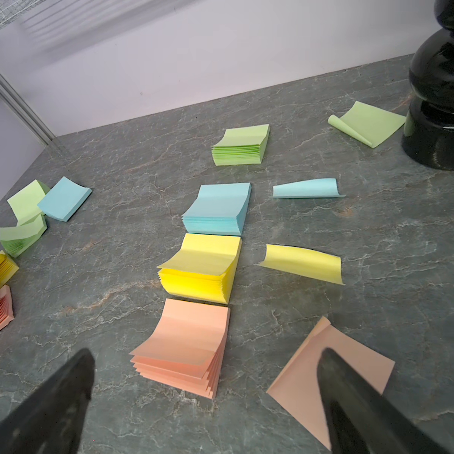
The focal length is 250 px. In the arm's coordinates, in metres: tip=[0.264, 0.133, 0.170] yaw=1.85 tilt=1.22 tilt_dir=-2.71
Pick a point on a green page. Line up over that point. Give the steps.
Green page: pixel (368, 123)
Going straight down, the gripper lands at: (274, 419)
Offset right in the picture ≈ 0.180 m
Offset up in the picture ≈ 0.303 m
Picture right, in the arm's axes = (cos(yaw), sin(yaw)) = (cos(1.85), sin(1.85)) = (-0.276, 0.961)
Picture up, in the arm's axes = (-sin(yaw), cos(yaw)) = (-0.961, -0.276)
Move = offset right · picture right + offset up · picture up = 0.180 · (-0.276, 0.961) + 0.303 · (-0.961, -0.276) = (-0.341, 0.089) m
Goal = tip + move = (0.264, 0.133) + (-0.341, 0.089) = (-0.077, 0.222) m
Length of the move = √((-0.341)² + 0.089²) = 0.352 m
Already lined up (within 0.02 m)? 0.352 ≥ 0.02, so no
